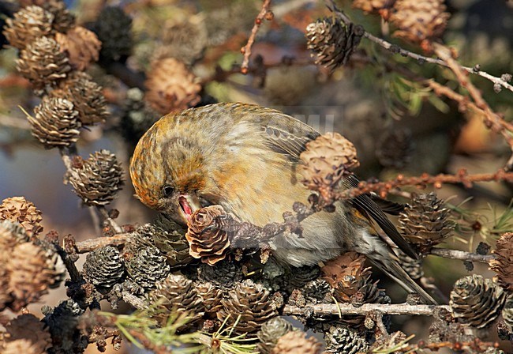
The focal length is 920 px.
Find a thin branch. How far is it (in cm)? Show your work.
Position in the image: (363, 310)
Opposite edges: (284, 310), (448, 308)
Size in the image = √((448 − 284)² + (310 − 308)²) = 164 px
Real size ≈ 6.9 cm
Distance from the camera = focal length × real size / size in the image = 920 × 6.9 / 164 = 38.7 cm
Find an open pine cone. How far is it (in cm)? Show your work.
Position in the image: (327, 161)
Opposite edges: (306, 186), (346, 139)
Size in the image = √((346 − 306)² + (186 − 139)²) = 62 px
Real size ≈ 2.3 cm
Distance from the camera = focal length × real size / size in the image = 920 × 2.3 / 62 = 34.1 cm
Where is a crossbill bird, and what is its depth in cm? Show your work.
Position in the image: (256, 184)
Opposite edges: (147, 132), (433, 300)
Size in the image = √((433 − 147)² + (300 − 132)²) = 332 px
Real size ≈ 16.3 cm
Distance from the camera = focal length × real size / size in the image = 920 × 16.3 / 332 = 45.2 cm
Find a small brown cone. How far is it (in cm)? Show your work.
Position in the image: (352, 284)
Opposite edges: (338, 256), (363, 324)
Size in the image = √((363 − 338)² + (324 − 256)²) = 72 px
Real size ≈ 3.1 cm
Distance from the camera = focal length × real size / size in the image = 920 × 3.1 / 72 = 39.6 cm
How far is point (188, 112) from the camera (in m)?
0.470
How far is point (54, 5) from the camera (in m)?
0.486
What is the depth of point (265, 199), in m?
0.440
